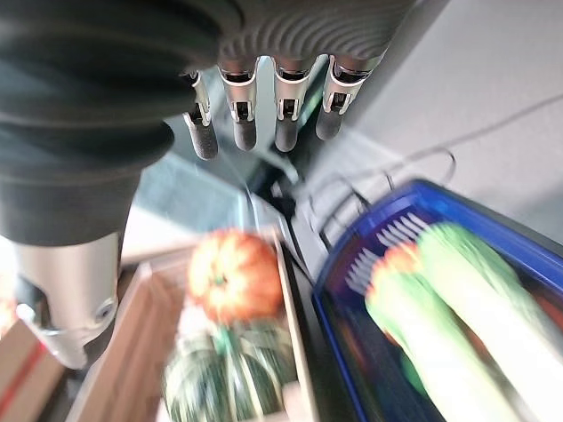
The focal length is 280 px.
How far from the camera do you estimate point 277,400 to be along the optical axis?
0.39 metres

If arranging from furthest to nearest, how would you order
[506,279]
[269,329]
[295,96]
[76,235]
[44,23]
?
[269,329]
[506,279]
[295,96]
[76,235]
[44,23]

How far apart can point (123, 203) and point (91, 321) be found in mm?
34

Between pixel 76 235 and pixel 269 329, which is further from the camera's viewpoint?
pixel 269 329

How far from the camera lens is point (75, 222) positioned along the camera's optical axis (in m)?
0.06

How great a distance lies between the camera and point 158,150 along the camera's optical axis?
64 mm

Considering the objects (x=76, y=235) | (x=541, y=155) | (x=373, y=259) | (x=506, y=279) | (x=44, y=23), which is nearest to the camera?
(x=44, y=23)

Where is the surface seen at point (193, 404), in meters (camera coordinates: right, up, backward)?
(-0.123, -0.270, -0.379)

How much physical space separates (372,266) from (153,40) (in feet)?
2.06

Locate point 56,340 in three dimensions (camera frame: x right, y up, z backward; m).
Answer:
(-0.059, -0.034, -0.070)

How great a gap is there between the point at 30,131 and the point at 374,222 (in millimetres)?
578

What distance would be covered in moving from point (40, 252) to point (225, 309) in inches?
21.21

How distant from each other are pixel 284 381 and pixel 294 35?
44.4cm

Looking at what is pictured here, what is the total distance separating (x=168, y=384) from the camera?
0.41 metres

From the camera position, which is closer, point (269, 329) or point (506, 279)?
point (506, 279)

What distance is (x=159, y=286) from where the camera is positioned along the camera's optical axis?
74.6 centimetres

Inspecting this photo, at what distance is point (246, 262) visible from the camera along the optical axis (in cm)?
57.7

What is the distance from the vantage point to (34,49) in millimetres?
41

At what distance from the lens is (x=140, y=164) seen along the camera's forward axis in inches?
2.43

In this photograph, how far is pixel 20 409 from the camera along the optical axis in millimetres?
389

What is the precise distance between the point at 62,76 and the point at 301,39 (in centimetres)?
5.3

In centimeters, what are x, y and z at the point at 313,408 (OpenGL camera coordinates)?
(4.2, -26.3, -37.1)

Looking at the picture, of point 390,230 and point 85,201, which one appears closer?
point 85,201
